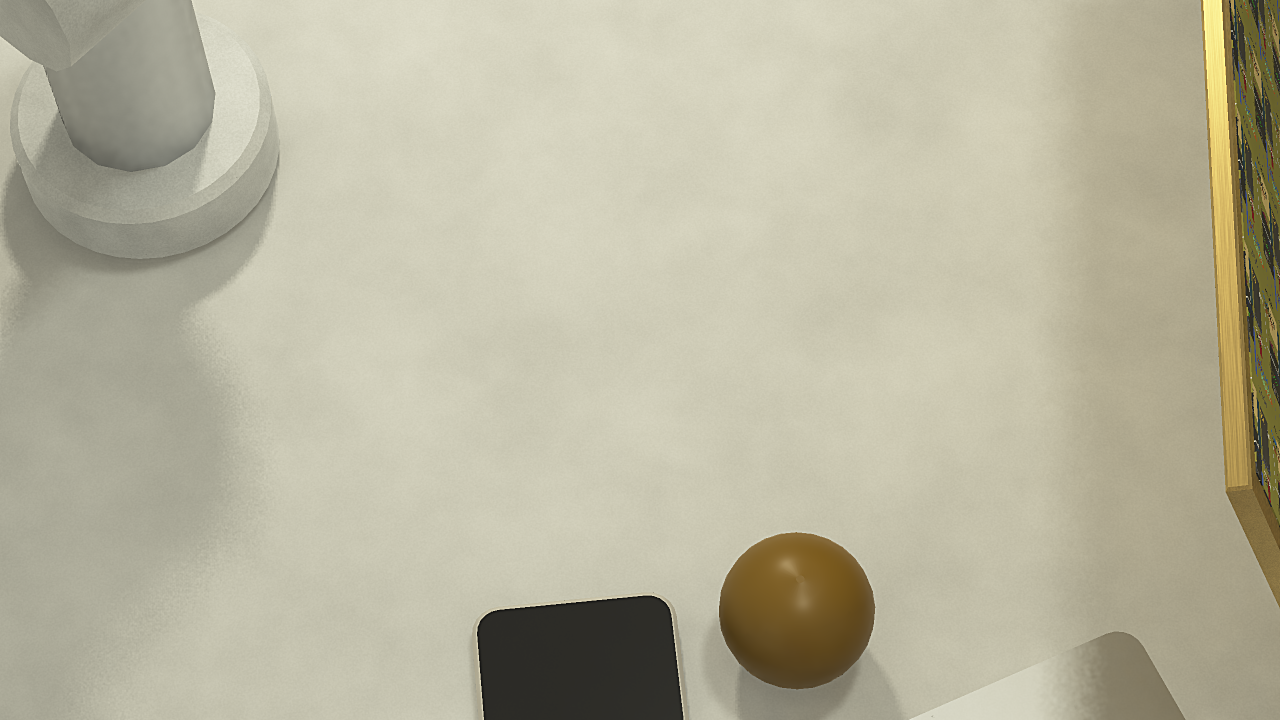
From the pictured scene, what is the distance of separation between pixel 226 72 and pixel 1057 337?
0.348 metres

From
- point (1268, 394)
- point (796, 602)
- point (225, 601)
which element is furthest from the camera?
point (225, 601)

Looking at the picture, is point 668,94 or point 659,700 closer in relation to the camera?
point 659,700

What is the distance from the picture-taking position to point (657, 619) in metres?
1.019

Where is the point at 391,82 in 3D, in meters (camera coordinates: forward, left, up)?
(1.143, 0.103, 0.115)

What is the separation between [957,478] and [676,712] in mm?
147

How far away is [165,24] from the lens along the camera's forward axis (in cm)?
101.7

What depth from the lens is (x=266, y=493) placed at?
1054 mm

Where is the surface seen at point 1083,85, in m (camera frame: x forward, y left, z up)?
(1.140, -0.184, 0.114)

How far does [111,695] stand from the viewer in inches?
39.99

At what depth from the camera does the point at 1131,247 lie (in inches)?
43.42

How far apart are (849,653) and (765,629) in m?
0.033

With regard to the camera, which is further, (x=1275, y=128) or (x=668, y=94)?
(x=668, y=94)

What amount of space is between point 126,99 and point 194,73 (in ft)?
0.105

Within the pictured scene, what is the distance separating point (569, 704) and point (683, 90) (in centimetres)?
27.7

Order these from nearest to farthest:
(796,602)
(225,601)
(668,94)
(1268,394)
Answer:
(1268,394), (796,602), (225,601), (668,94)

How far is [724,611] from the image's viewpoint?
0.989 meters

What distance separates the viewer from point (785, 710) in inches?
39.81

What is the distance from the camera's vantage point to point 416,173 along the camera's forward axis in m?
1.122

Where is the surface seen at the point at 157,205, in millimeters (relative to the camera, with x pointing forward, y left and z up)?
(1074, 189, 60)

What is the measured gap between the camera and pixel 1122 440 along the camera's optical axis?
41.82 inches

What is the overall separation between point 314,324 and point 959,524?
0.871ft
